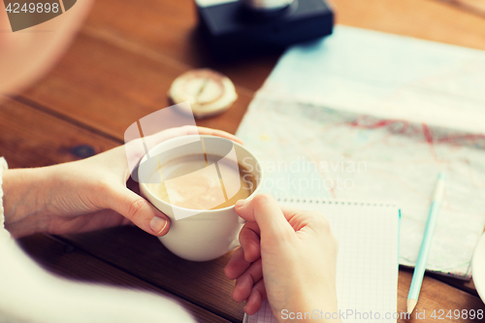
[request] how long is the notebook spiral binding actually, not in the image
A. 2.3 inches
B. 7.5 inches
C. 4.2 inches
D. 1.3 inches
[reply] C
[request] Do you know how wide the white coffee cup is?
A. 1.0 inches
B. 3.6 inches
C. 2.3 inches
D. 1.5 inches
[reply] B
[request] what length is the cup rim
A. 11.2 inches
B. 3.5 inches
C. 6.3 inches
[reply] B
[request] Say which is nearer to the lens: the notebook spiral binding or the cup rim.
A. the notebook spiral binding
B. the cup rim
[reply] B
